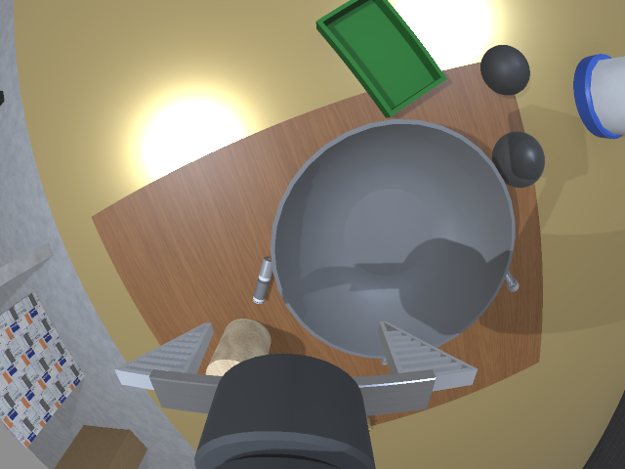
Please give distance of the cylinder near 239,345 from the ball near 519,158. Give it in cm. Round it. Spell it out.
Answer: twenty-seven centimetres
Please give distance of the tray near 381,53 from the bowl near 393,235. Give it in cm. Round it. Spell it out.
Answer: fifteen centimetres
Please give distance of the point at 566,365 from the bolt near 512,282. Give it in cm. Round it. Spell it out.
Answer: twenty-two centimetres
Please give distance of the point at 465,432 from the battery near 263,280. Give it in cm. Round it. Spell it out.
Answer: thirty-seven centimetres
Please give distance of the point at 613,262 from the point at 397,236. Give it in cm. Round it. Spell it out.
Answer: thirty-one centimetres
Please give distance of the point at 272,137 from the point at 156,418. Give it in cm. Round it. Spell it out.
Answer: one hundred ninety-eight centimetres
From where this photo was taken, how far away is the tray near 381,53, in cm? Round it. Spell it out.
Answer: twenty-one centimetres
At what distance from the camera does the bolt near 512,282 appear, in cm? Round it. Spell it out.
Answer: twenty-six centimetres
